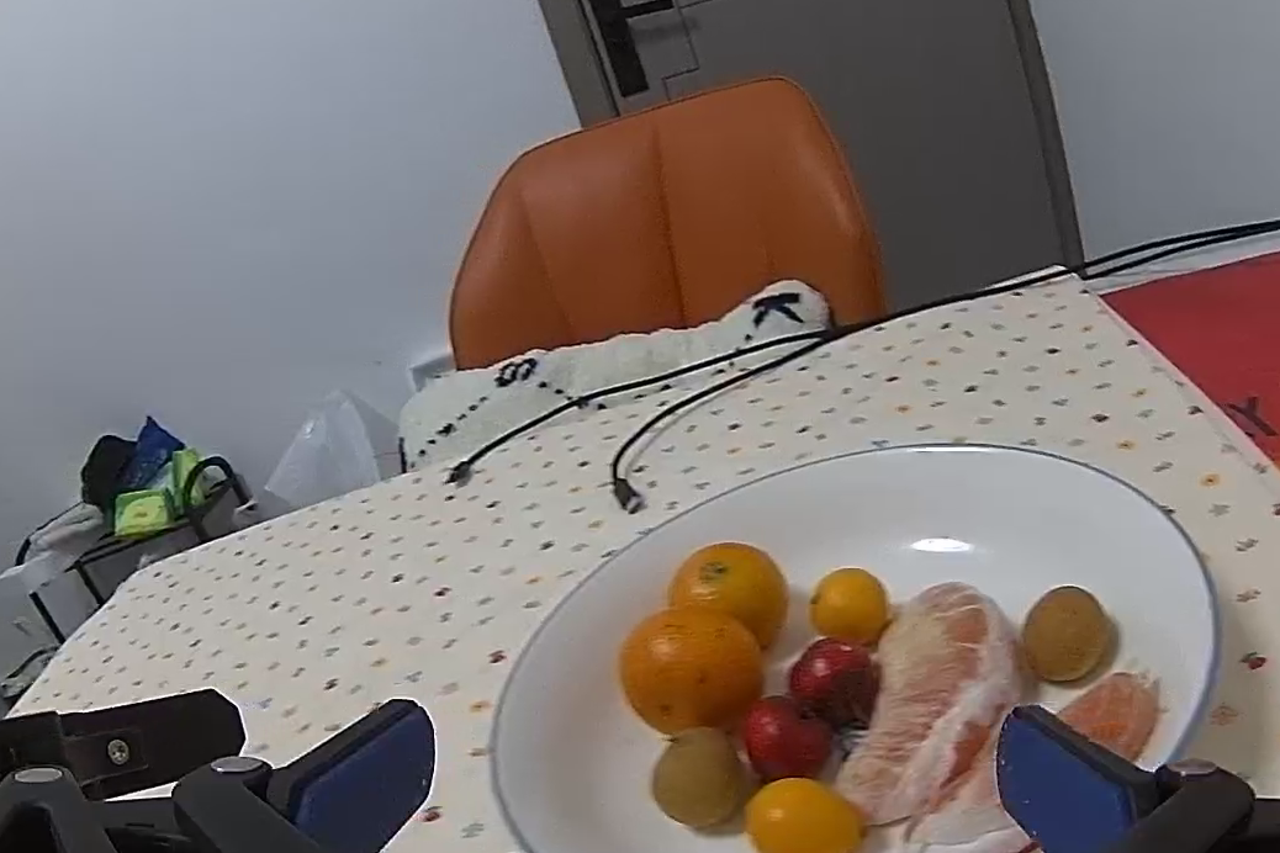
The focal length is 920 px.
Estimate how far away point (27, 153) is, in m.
1.549
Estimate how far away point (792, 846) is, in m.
0.215
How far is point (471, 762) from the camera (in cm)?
31.3
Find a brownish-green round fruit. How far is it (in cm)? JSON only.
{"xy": [701, 782], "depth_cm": 24.4}
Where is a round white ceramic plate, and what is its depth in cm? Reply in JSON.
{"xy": [1016, 525], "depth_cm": 29.7}
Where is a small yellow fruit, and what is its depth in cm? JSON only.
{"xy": [845, 609], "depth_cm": 28.7}
